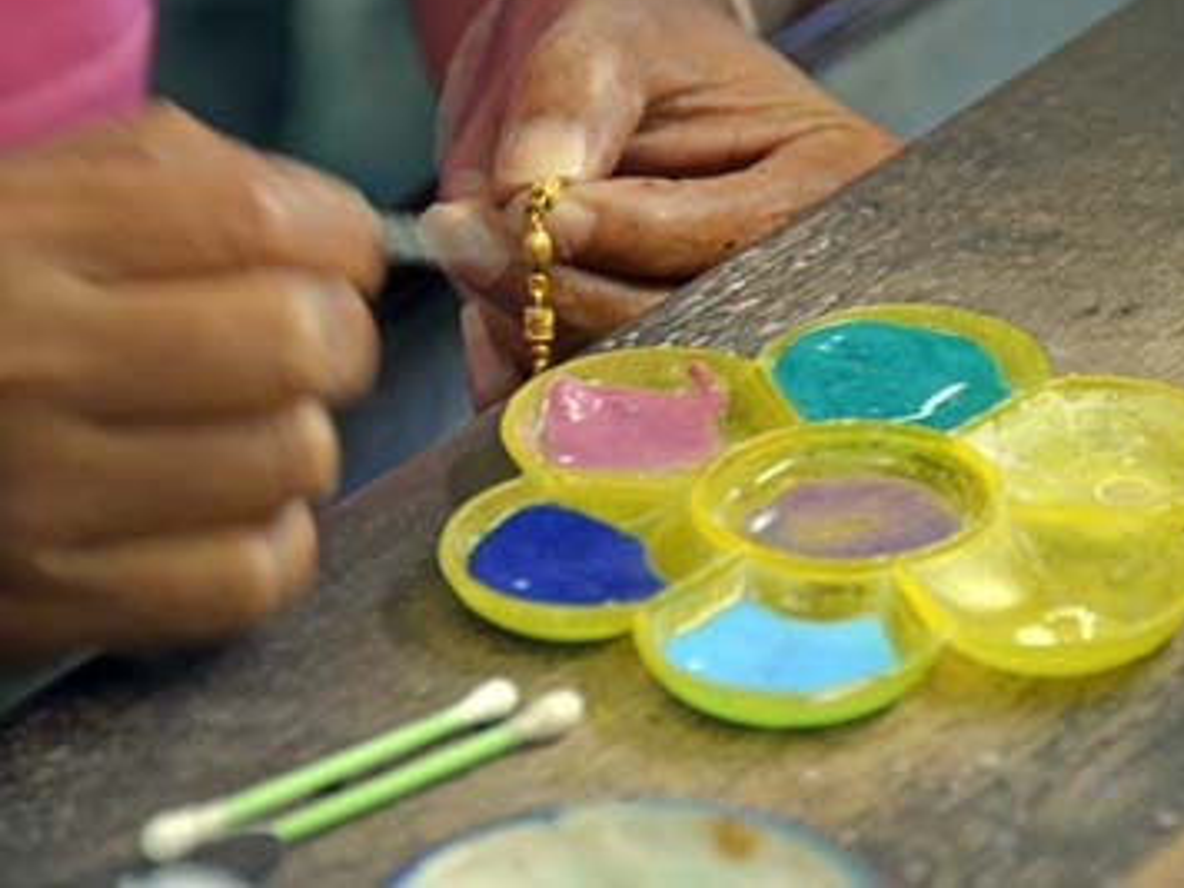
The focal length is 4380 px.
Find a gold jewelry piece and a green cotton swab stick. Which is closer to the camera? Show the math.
Gold jewelry piece: pixel (540, 274), depth ≈ 91.5 cm
Green cotton swab stick: pixel (317, 773), depth ≈ 74.8 cm
Compare the depths: 74.8 < 91.5
Closer: green cotton swab stick
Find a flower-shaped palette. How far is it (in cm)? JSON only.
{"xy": [846, 513], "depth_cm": 80.3}
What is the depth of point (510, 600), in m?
0.78
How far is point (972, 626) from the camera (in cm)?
77.3
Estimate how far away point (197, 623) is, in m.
0.79
